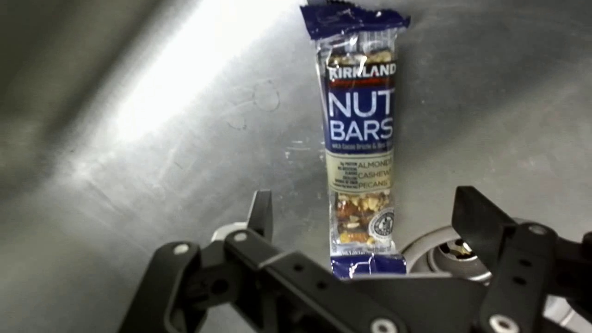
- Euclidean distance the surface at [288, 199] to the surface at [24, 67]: 0.16 m
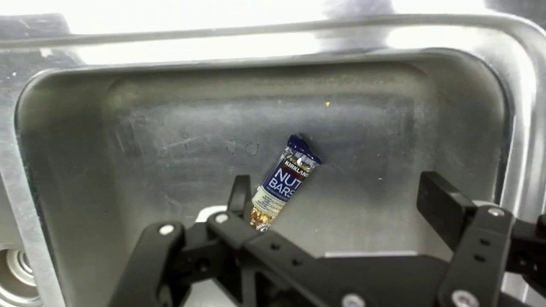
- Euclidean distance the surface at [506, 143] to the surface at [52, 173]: 0.36 m
